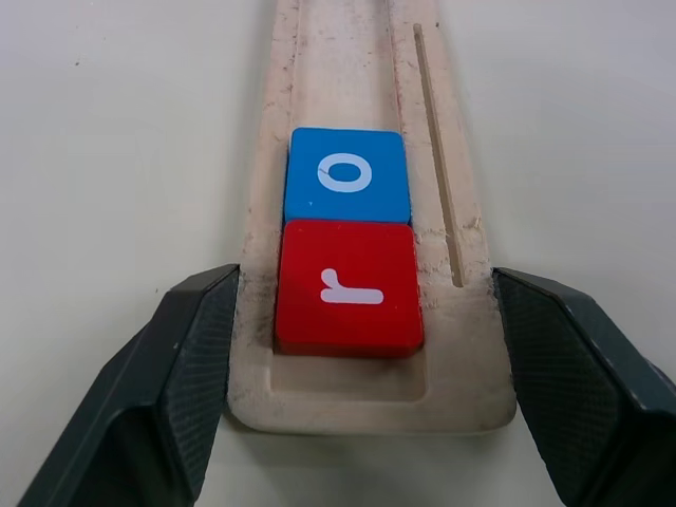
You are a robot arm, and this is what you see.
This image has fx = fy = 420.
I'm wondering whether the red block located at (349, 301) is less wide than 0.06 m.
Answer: yes
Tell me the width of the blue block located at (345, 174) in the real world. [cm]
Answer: approx. 3.0 cm
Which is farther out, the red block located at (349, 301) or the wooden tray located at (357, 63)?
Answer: the wooden tray
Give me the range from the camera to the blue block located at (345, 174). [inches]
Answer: approx. 4.1 in
